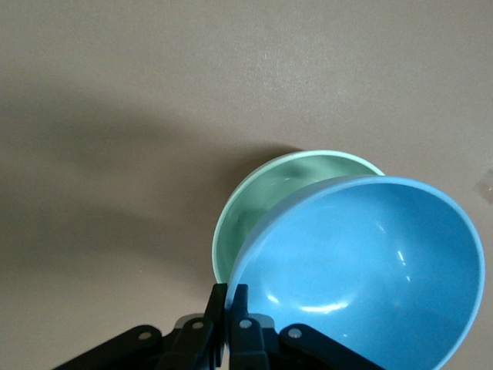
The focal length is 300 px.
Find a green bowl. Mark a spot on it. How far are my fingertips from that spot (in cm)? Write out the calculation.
Where the fingertips would meet: at (230, 301), depth: about 16.4 cm
Green bowl: at (290, 173), depth: about 21.5 cm
Forward = object depth - fingertip depth = 21.5 - 16.4 = 5.1 cm
Right of the fingertips: about 4.0 cm
Down from the fingertips: about -7.3 cm
Total distance = sqrt(forward^2 + right^2 + down^2) = sqrt(5.1^2 + 4.0^2 + (-7.3)^2) = 9.8 cm
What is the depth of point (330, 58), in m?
0.217
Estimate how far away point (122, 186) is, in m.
0.222
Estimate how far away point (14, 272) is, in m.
0.229
